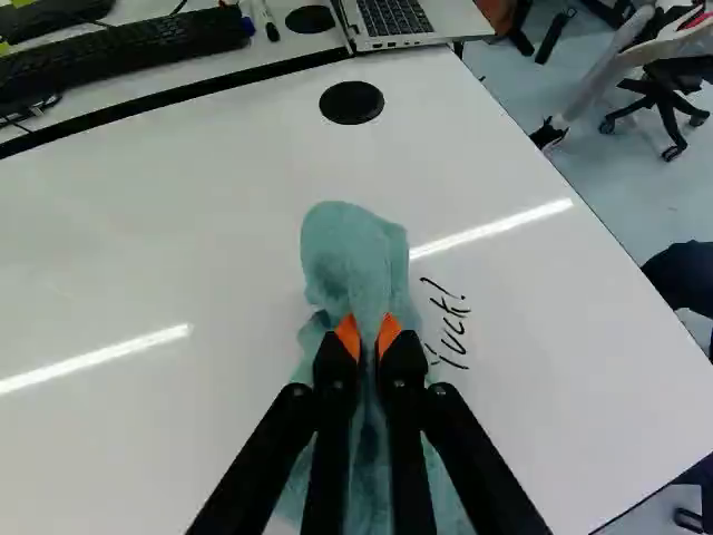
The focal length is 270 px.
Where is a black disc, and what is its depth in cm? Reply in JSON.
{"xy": [351, 101], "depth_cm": 36.6}
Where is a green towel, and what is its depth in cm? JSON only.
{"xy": [353, 250], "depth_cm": 15.1}
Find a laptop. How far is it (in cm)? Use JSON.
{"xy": [397, 21], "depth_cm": 41.3}
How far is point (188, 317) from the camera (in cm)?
24.9
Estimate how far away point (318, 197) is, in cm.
30.4
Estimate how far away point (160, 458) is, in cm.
19.9
